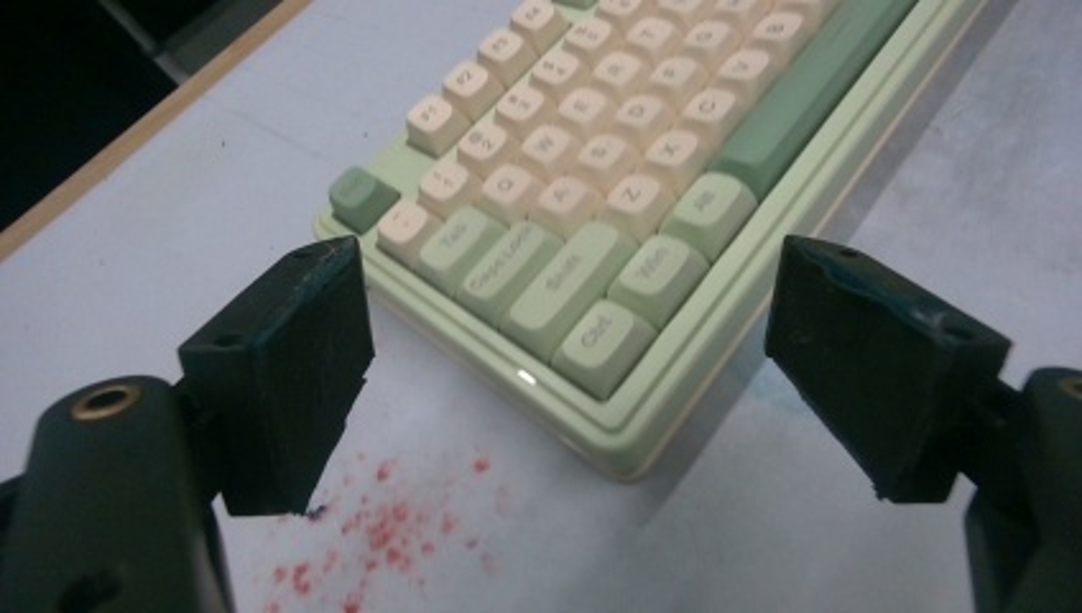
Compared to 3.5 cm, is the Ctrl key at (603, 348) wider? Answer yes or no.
no
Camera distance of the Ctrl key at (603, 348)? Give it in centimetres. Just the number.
13.3
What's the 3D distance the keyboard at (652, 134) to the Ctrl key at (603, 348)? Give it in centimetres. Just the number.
7.4
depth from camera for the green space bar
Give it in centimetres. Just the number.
15.0
